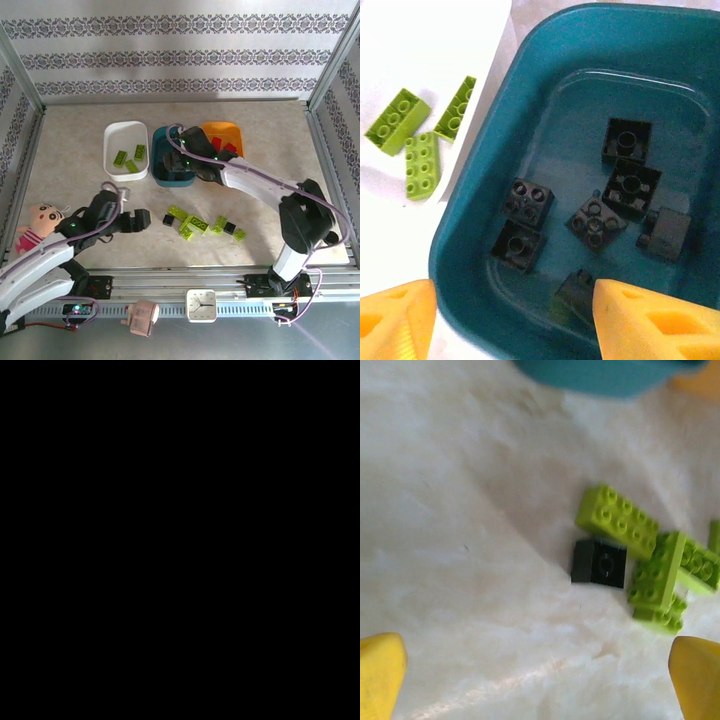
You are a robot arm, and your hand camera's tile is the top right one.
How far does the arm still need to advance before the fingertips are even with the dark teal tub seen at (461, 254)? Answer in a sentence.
The along-axis distance from the fingertips to the dark teal tub seen at (461, 254) works out to 101 millimetres.
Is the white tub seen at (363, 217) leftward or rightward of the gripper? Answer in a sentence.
For alignment with the white tub seen at (363, 217), the direction of travel is left.
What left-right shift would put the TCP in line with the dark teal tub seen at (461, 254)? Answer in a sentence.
The left/right displacement of the dark teal tub seen at (461, 254) relative to the tool tip is 37 millimetres to the left.
